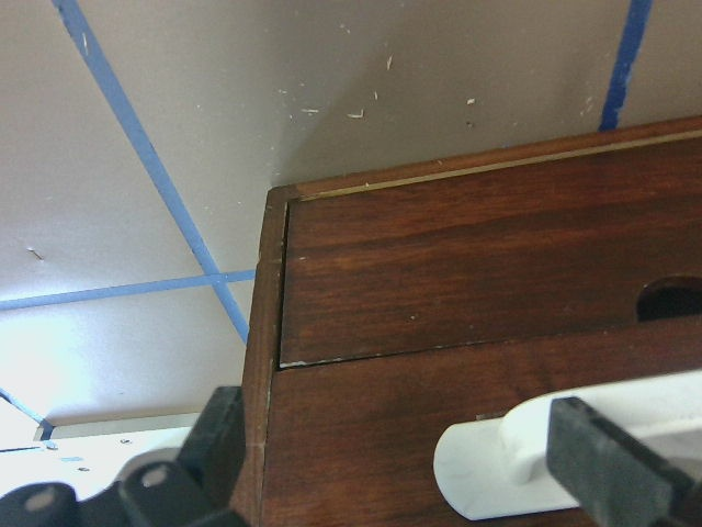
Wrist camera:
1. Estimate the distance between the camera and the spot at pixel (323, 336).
~0.214 m
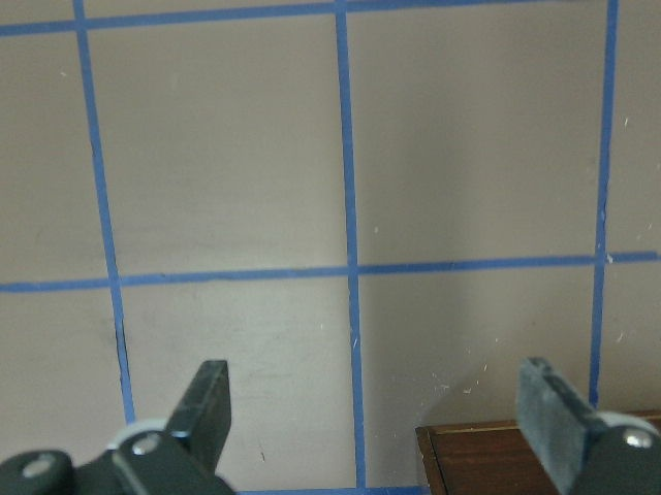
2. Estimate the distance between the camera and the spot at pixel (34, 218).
~0.474 m
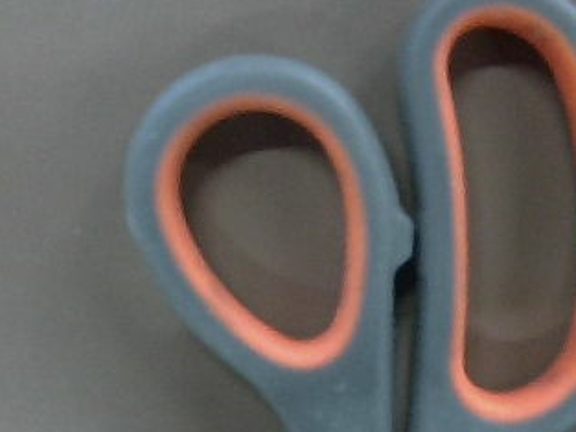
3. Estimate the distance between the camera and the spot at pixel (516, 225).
~0.140 m
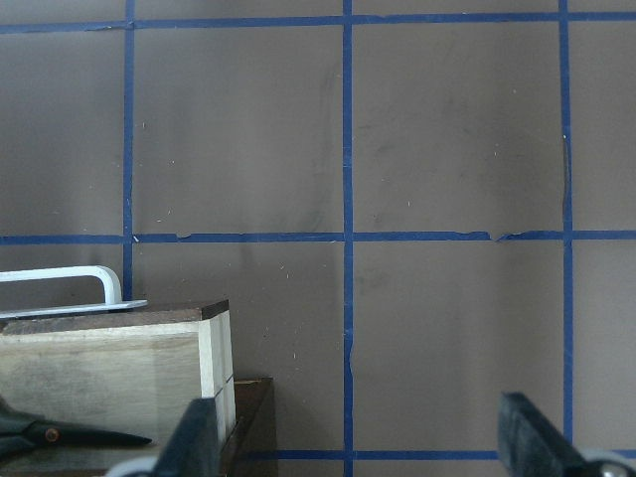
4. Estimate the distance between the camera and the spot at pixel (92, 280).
~0.510 m
